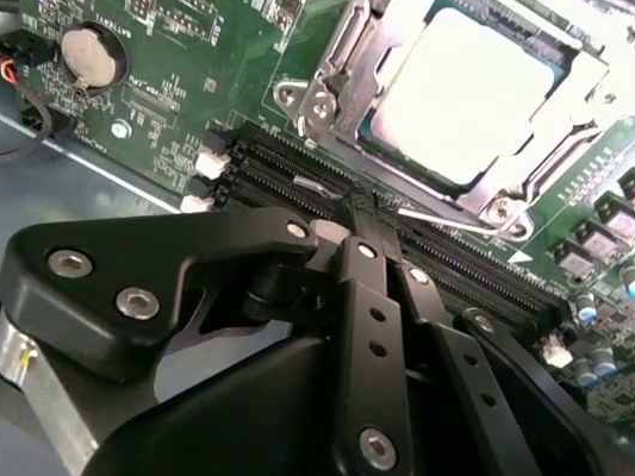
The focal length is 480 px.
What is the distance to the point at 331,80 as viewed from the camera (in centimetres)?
14.9

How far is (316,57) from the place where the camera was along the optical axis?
15.0 centimetres

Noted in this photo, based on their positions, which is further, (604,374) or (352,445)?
(604,374)

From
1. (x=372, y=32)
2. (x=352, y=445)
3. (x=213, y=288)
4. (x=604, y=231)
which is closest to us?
(x=352, y=445)

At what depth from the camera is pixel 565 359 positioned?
6.90 inches

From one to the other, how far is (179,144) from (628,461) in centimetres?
16.6

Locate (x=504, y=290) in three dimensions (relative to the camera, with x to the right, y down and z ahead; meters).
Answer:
(0.073, 0.021, 0.182)

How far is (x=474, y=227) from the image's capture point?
0.169 m

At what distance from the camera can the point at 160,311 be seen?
7.3cm

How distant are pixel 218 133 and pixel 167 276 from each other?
86 millimetres

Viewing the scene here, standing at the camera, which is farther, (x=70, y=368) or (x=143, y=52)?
(x=143, y=52)

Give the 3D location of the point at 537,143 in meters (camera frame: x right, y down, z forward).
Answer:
(0.067, -0.029, 0.142)

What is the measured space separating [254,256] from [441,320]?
0.152 feet

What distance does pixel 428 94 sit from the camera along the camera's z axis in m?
0.141

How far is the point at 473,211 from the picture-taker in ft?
0.527

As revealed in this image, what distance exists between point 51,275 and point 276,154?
10.8 cm

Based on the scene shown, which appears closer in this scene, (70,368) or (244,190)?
(70,368)

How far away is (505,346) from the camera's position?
0.111 m

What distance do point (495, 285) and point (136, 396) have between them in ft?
0.486

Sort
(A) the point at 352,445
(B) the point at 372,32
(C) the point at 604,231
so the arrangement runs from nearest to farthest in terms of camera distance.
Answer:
(A) the point at 352,445 < (B) the point at 372,32 < (C) the point at 604,231

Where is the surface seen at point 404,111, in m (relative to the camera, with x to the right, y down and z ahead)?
(0.027, -0.039, 0.145)

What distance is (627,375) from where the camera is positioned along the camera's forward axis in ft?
0.642

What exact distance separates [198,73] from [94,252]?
0.342 feet
